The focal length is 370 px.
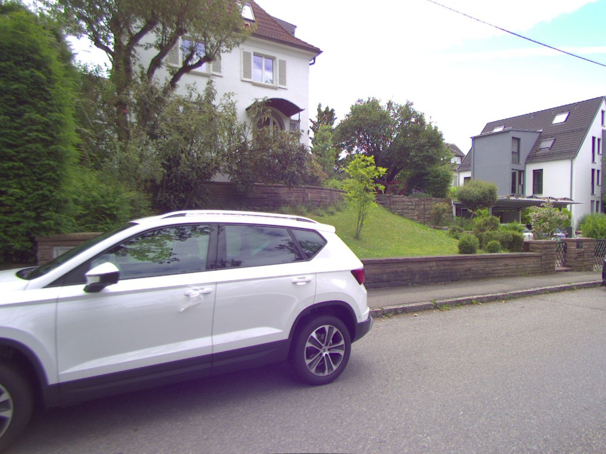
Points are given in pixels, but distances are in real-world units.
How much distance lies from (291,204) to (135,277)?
32.4ft

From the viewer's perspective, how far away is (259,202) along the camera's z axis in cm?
1207

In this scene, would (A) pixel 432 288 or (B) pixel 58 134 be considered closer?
(B) pixel 58 134

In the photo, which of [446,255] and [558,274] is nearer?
[446,255]

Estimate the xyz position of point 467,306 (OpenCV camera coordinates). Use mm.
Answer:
(3163, 1469, 7088)

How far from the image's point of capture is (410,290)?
783cm

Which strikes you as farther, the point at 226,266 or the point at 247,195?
the point at 247,195

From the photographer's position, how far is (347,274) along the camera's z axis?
3817mm

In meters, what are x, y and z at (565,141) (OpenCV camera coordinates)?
(23.77, -7.49, 33.30)

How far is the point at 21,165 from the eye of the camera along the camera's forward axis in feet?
17.4

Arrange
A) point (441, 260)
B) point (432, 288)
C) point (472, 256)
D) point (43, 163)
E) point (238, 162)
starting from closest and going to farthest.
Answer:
1. point (43, 163)
2. point (432, 288)
3. point (441, 260)
4. point (472, 256)
5. point (238, 162)

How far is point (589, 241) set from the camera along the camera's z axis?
1324 cm

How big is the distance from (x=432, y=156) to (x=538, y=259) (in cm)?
710

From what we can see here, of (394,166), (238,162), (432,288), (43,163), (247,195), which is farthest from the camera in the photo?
(394,166)

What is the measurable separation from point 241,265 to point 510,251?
10082 millimetres

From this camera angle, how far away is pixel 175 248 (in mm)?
4361

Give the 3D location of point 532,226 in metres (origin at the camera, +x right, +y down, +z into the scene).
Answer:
(11.20, -0.01, 17.95)

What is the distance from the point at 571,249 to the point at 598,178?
30.6 meters

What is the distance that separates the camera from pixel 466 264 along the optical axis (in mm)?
9861

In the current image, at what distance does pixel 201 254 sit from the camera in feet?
10.2

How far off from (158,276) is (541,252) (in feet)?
40.5

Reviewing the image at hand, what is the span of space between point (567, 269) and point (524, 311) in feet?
22.0

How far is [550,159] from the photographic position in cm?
3402
